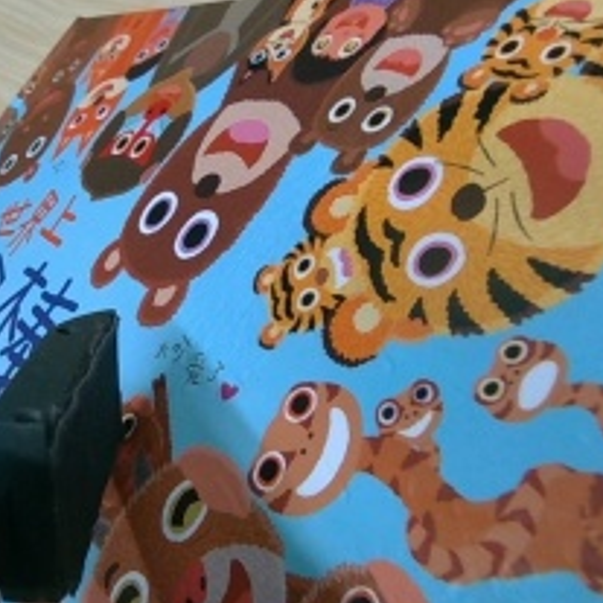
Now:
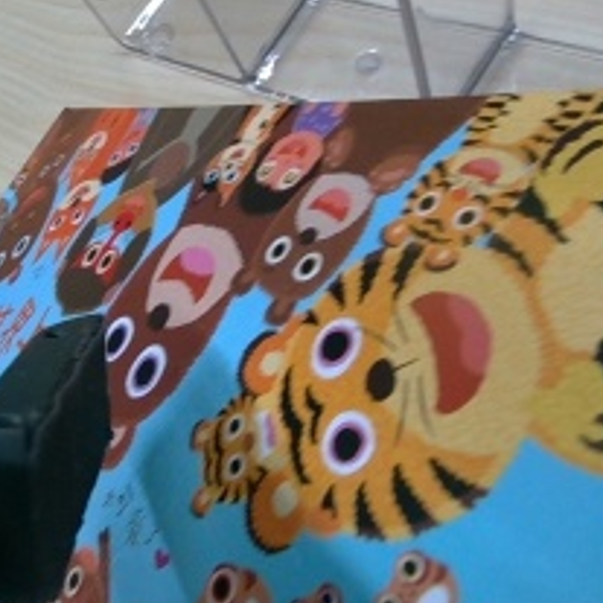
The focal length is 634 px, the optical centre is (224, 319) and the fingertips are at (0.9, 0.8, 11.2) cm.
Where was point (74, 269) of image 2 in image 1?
[102, 158]
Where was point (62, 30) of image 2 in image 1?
out of view
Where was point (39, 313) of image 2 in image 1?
[63, 202]
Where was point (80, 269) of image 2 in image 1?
[109, 157]
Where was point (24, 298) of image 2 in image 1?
[44, 192]
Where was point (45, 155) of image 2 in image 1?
[57, 63]
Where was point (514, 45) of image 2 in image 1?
out of view
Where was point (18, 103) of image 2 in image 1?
[28, 18]
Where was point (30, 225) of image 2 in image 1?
[45, 127]
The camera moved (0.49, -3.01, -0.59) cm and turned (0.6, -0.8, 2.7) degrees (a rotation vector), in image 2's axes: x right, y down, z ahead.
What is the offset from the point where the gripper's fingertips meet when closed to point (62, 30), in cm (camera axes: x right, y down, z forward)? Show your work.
Same point in image 1: out of view, so can't triangulate
Estimated depth ≈ 31.0 cm
Right of the camera = (x - centre x) * depth / focal length = (62 - 224) * 31.0 / 634 = -7.9 cm
Down from the camera = (y - centre y) * depth / focal length = (30 - 319) * 31.0 / 634 = -14.1 cm
Offset = (right, down, depth) - fingertips = (-7.9, -14.1, 31.0) - (0.9, 0.8, 11.2) = (-8.8, -14.9, 19.8) cm
Is that point where the fingertips would close? no
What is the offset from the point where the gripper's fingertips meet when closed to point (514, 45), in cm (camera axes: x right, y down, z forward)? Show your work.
Same point in image 1: out of view, so can't triangulate
Estimated depth ≈ 20.3 cm
Right of the camera ≈ 9.4 cm
Down from the camera ≈ -8.9 cm
Offset = (right, down, depth) - fingertips = (9.4, -8.9, 20.3) - (0.9, 0.8, 11.2) = (8.5, -9.7, 9.1) cm
Is that point where the fingertips would close? no
